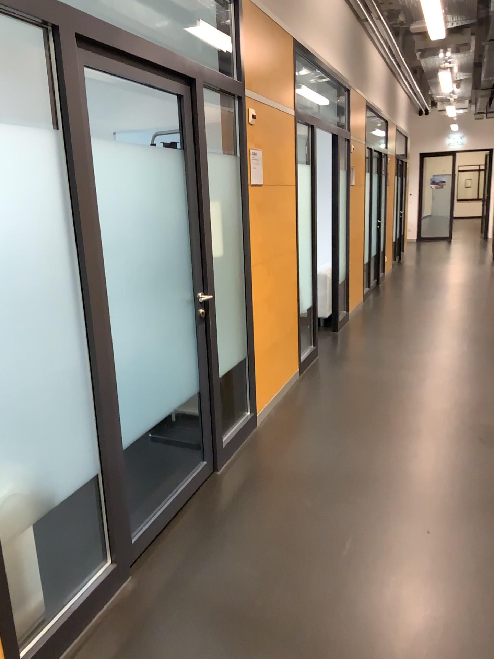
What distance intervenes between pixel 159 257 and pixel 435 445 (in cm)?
201

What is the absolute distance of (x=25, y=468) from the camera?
173 cm

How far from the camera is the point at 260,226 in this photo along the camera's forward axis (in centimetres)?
363

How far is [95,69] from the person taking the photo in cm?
200

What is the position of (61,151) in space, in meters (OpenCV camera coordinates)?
(-0.63, -0.58, 1.87)

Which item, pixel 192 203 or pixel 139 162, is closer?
pixel 139 162

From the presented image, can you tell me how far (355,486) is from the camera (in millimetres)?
2875

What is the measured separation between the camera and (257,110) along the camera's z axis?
3445mm

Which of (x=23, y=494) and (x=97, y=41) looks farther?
(x=97, y=41)

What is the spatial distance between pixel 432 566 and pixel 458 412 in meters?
1.70

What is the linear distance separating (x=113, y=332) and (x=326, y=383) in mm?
2639

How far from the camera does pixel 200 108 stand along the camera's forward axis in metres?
2.81

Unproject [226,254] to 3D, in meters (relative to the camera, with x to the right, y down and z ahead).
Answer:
(-0.11, -0.40, 3.23)

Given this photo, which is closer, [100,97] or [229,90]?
[229,90]

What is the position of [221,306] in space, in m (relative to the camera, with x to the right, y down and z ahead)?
(-0.14, -0.09, 3.19)

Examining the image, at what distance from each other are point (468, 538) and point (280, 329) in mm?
2092

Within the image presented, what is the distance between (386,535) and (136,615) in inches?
44.3

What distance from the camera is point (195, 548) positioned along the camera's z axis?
2.42 m

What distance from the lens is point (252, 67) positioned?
3.36m

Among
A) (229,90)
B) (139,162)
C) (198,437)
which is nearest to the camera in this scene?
(139,162)

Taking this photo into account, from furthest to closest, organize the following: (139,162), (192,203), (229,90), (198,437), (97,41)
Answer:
(198,437)
(229,90)
(192,203)
(139,162)
(97,41)

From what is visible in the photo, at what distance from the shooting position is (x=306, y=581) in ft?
7.18

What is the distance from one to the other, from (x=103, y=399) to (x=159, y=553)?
81cm
